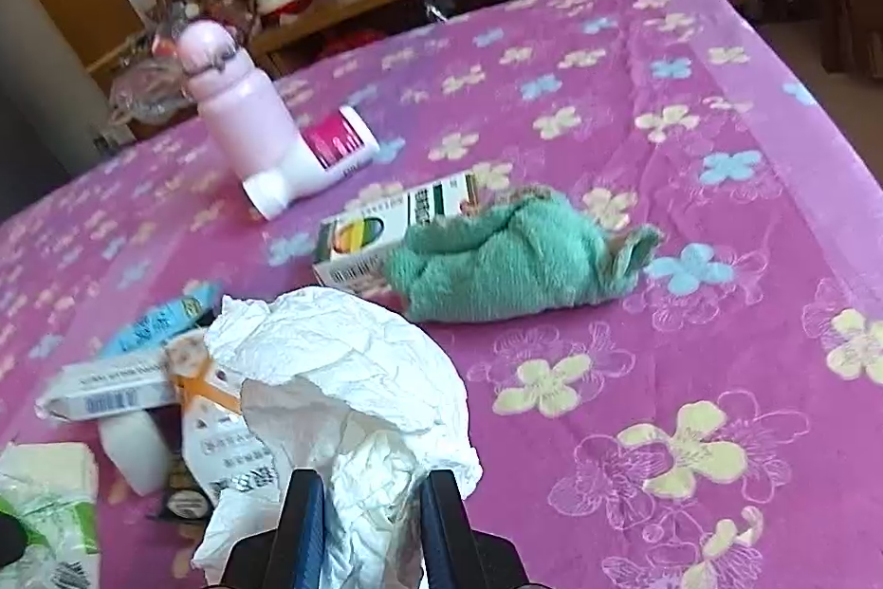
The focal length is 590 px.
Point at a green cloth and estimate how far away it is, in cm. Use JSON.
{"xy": [525, 256], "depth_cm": 24.5}
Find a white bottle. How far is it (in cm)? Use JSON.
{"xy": [336, 145], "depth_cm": 43.5}
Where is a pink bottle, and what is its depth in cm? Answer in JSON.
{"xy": [236, 98], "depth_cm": 43.5}
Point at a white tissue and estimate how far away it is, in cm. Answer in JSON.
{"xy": [346, 394], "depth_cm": 11.6}
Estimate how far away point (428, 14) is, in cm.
131.2
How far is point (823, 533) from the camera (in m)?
0.144
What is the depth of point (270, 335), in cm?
12.5
